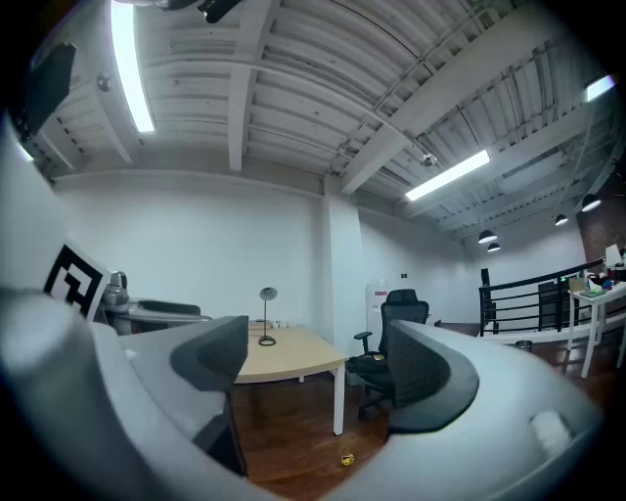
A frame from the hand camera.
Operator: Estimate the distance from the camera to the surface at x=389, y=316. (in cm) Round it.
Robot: About 138 cm
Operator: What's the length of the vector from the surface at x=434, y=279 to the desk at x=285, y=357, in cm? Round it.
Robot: About 397 cm
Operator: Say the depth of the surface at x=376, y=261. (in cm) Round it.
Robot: About 244 cm
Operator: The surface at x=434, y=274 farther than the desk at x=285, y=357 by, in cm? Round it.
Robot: About 236 cm
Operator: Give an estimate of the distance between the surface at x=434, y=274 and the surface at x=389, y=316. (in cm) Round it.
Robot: About 291 cm
